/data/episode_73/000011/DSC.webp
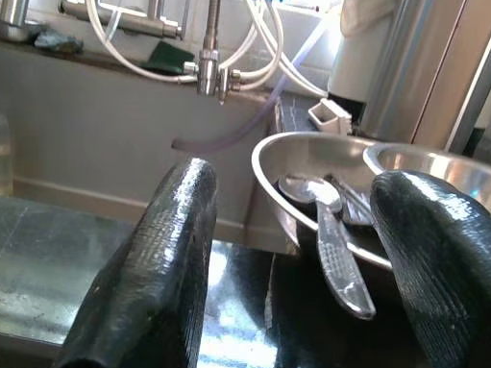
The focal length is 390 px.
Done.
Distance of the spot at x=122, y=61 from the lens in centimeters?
54.2
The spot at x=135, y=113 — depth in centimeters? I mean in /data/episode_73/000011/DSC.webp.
58.5
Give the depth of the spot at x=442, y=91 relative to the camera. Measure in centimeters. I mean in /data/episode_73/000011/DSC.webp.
36.8
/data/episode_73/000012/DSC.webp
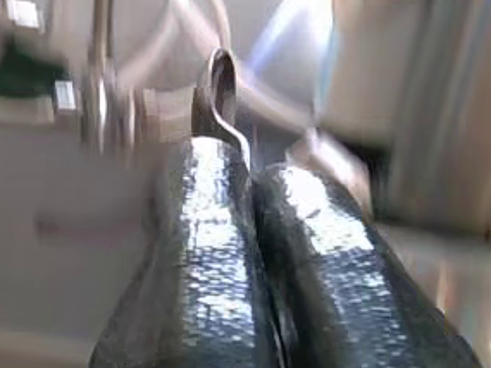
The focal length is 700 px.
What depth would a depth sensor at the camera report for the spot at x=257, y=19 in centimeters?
57.5
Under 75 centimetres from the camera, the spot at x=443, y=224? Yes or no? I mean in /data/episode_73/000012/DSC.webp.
yes
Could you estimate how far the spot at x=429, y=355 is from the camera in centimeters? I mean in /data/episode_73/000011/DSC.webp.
7.2
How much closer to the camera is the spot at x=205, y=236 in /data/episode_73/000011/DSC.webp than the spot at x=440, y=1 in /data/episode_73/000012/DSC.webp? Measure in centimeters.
32.5
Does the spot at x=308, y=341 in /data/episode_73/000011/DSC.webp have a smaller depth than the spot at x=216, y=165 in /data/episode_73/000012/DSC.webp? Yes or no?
no
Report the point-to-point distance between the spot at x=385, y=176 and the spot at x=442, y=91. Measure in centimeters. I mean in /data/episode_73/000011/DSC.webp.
32.4
